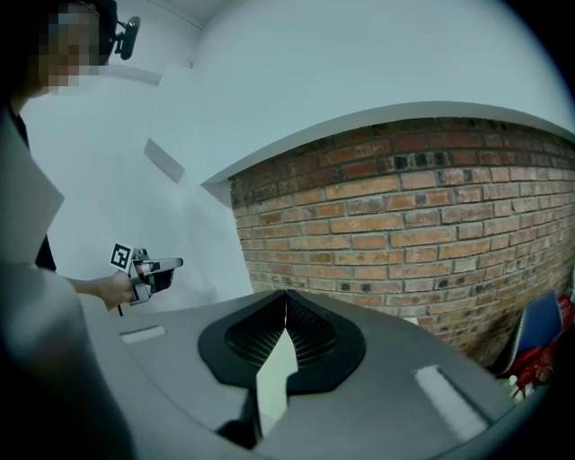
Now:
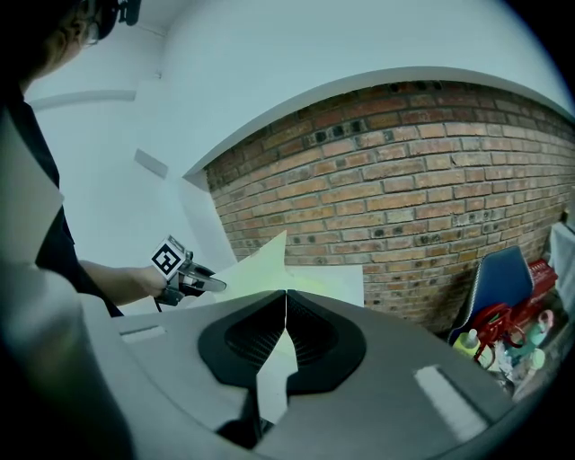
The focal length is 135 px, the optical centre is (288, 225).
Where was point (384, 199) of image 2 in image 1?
[456, 246]
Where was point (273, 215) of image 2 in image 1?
[319, 251]
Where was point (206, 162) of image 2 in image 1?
[236, 170]
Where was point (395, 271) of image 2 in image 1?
[445, 322]
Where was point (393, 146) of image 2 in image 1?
[470, 188]
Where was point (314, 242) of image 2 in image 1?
[368, 291]
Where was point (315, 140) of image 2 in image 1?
[394, 166]
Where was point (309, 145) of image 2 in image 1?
[385, 171]
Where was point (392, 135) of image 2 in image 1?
[470, 175]
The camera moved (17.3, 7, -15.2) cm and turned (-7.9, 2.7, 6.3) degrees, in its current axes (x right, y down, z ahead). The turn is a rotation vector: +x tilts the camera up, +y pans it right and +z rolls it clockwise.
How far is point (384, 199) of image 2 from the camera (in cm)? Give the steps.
In image 1: (456, 246)
Lens distortion: too large to triangulate
Depth by eye ≈ 43.6 cm
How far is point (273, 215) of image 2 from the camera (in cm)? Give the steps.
In image 1: (319, 251)
Lens distortion: small
Without the rotation = (319, 251) rotated by (7.9, -2.7, -6.3) degrees = (314, 229)
Shift in x = 314 - 273 = 41 px
Pixels from centre = 314 - 288 = 26 px
Depth = (focal length * move right - pixels from centre * move ahead) / shift = (135 * 17.3 - 26 * (-15.2)) / 41 = (2335.5 - (-395.2)) / 41 = 2730.7 / 41 = 66.6 cm
